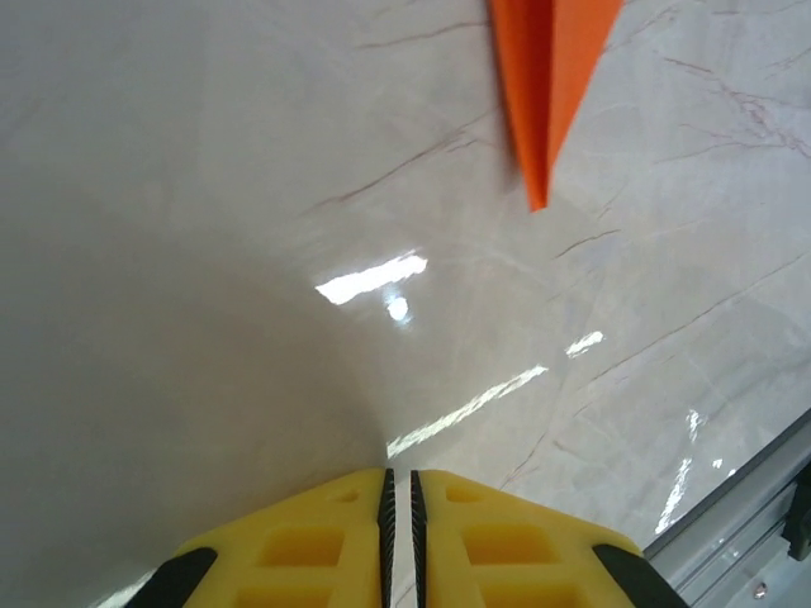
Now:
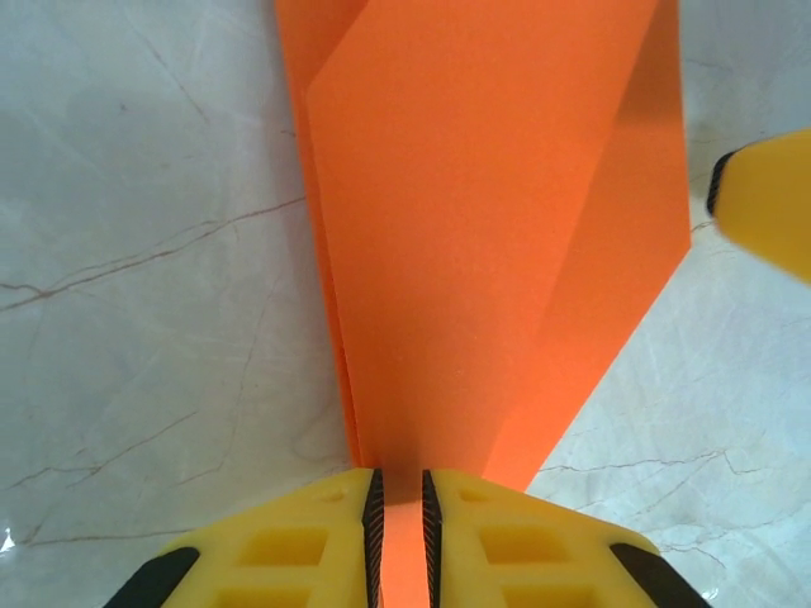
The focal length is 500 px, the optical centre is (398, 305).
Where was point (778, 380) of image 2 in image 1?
out of view
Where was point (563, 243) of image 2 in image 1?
out of view
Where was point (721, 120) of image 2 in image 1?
out of view
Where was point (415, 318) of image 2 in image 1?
out of view
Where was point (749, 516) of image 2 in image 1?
out of view
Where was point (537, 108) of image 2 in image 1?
out of view
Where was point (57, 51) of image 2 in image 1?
out of view
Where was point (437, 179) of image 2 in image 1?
out of view
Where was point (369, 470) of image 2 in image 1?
on the gripper
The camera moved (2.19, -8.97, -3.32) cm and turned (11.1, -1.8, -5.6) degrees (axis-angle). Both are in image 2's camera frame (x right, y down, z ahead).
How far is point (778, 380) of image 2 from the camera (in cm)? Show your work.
In image 1: out of view, so can't triangulate
Estimated depth ≈ 17.5 cm
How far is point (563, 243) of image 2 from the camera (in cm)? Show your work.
In image 1: out of view, so can't triangulate
Estimated depth ≈ 11.1 cm
